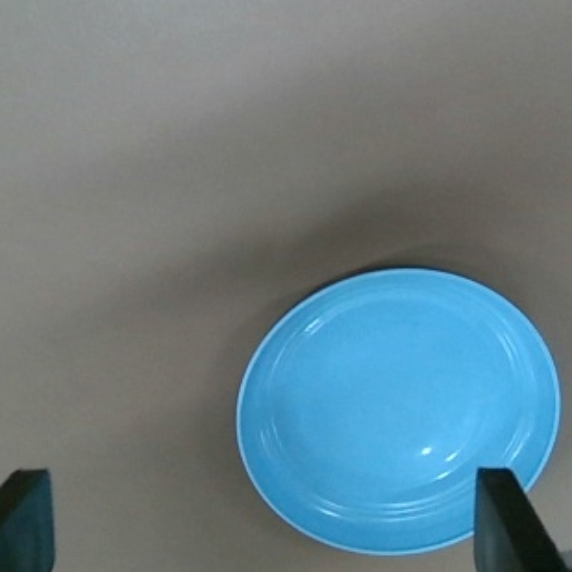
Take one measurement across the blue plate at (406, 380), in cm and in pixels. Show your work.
True span ~ 19.5 cm
Edges: (273, 507), (519, 311)
Apparent span = sqrt((519 - 273)**2 + (507 - 311)**2) = 315 px
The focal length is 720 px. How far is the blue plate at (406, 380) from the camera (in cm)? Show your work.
Distance = focal length * true span / apparent span = 720 * 19.5 / 315 = 44.6 cm
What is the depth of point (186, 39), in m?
0.391
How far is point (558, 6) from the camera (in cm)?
39.5
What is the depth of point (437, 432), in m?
0.459
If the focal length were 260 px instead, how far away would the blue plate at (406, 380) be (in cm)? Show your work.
Distance = focal length * true span / apparent span = 260 * 19.5 / 315 = 16.1 cm
